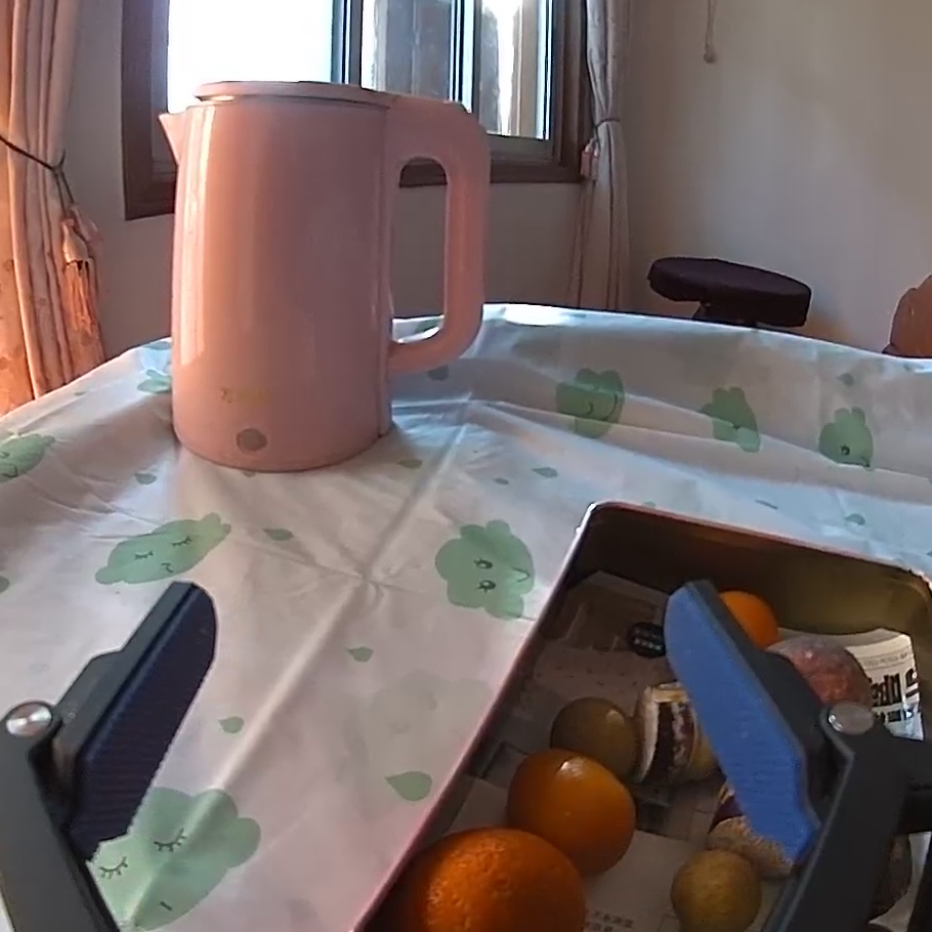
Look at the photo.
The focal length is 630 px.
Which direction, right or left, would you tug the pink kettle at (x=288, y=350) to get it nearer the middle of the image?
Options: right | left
right
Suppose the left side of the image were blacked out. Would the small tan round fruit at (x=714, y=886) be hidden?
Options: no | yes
no
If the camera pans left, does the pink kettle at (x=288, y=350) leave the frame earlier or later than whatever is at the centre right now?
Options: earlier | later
later
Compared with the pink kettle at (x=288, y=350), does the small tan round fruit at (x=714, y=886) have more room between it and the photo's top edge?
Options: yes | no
yes
